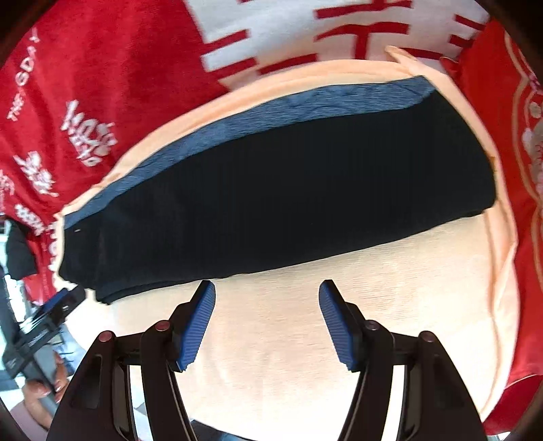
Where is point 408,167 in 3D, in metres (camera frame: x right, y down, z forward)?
(0.125, -0.056, 0.152)

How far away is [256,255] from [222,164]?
104mm

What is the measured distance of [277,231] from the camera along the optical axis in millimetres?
186

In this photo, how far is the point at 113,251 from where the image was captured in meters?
0.276

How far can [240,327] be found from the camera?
0.640 feet

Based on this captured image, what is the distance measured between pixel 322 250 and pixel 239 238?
0.252 feet

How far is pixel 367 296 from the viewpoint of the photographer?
16.0 centimetres

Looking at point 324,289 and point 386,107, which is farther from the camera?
point 386,107

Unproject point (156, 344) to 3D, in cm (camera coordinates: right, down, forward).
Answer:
(-4.4, 4.4, 6.2)

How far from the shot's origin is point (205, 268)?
0.679 ft

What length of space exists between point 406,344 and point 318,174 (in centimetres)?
15.1

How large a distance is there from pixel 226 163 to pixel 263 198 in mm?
61

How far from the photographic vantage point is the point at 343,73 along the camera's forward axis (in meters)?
0.170

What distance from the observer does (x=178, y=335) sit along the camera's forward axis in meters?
0.070

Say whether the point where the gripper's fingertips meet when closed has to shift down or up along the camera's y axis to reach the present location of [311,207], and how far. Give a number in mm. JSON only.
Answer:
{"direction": "up", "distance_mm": 56}

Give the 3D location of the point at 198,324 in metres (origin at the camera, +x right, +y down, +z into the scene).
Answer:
(-0.034, 0.045, 0.088)

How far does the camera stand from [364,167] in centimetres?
16.6

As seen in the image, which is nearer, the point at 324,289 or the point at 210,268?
the point at 324,289

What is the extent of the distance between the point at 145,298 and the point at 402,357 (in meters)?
0.306

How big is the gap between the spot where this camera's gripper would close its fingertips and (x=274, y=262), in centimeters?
5.8

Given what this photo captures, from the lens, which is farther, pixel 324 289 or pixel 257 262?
pixel 257 262

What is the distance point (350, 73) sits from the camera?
168 millimetres

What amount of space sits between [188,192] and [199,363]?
21.0 centimetres

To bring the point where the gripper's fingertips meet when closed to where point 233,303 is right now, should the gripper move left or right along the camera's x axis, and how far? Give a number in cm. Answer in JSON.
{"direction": "left", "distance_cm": 3.8}

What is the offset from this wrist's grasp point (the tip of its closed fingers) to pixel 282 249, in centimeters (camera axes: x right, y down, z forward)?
(1.0, -1.9, 5.5)
